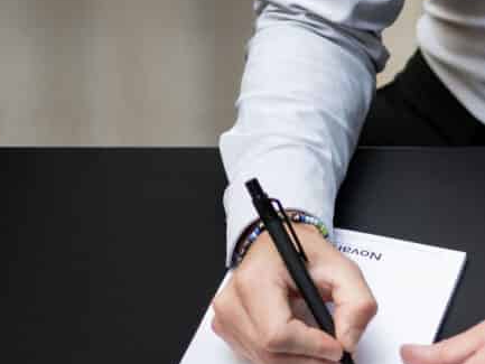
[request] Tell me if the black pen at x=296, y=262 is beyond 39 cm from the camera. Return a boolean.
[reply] True
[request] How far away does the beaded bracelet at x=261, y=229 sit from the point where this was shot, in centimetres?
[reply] About 100.7 cm.
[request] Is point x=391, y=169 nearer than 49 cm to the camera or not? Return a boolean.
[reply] False
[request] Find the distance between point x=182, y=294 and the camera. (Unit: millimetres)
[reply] 1011 mm or so.
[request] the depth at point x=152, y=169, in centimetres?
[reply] About 113.6 cm from the camera.
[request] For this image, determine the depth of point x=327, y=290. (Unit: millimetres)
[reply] 963 mm or so.
